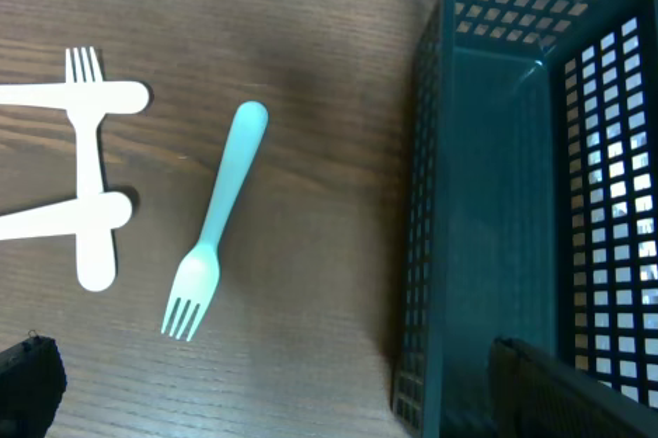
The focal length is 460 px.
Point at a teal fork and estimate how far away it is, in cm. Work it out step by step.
Location: (197, 280)
Endpoints: (175, 336), (261, 103)
Size in pixels = sqrt((261 - 175)^2 + (336 - 103)^2) = 248 px
Physical size ≈ 16.1 cm
Distance from the camera = focal length * physical size / size in pixels = 460 * 16.1 / 248 = 29.9 cm
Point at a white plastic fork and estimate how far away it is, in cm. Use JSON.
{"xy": [96, 251], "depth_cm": 27.9}
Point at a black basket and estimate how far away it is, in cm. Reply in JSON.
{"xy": [552, 243], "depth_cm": 30.0}
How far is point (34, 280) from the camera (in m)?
0.278
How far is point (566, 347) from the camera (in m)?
0.276
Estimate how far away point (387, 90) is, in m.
0.326
